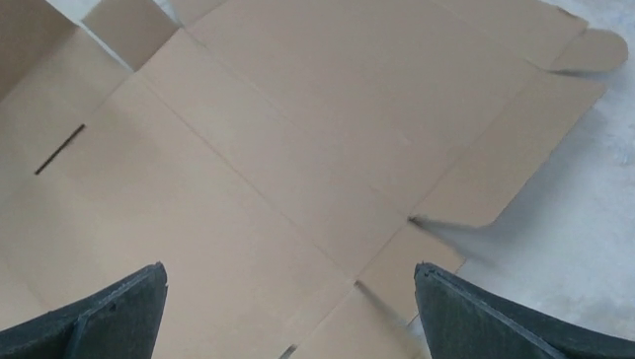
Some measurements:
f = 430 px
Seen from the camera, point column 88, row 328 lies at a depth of 8.8 cm.
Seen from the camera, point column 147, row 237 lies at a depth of 33.7 cm.
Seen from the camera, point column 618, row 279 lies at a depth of 30.9 cm.
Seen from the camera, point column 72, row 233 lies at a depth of 34.2 cm.
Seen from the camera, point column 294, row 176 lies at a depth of 34.8 cm.
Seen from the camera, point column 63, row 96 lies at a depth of 37.7 cm.
